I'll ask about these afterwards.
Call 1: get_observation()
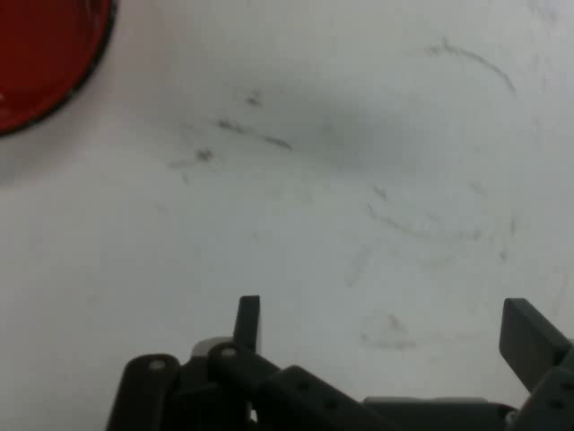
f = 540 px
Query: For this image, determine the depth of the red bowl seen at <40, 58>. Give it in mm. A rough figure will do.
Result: 323mm
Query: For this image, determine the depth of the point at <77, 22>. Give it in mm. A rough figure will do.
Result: 321mm
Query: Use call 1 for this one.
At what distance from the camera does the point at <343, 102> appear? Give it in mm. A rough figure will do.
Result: 332mm
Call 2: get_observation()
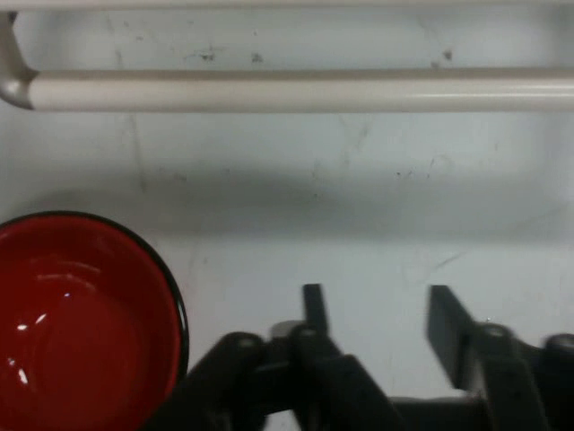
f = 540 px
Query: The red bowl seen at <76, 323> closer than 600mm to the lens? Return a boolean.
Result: True
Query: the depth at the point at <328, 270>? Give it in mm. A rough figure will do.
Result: 337mm
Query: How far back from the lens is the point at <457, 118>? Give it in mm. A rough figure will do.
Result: 348mm
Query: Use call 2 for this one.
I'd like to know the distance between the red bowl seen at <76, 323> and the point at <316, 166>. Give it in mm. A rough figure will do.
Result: 176mm
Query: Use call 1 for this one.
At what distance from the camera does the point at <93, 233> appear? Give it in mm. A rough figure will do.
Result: 340mm
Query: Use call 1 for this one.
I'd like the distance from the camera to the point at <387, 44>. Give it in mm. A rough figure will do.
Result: 330mm
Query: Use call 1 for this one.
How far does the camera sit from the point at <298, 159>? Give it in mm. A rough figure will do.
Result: 334mm
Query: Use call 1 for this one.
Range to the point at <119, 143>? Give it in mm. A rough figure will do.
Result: 337mm
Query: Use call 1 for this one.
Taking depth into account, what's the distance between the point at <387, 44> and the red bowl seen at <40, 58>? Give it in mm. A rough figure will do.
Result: 207mm
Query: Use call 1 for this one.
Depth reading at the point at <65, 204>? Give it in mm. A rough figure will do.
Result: 339mm
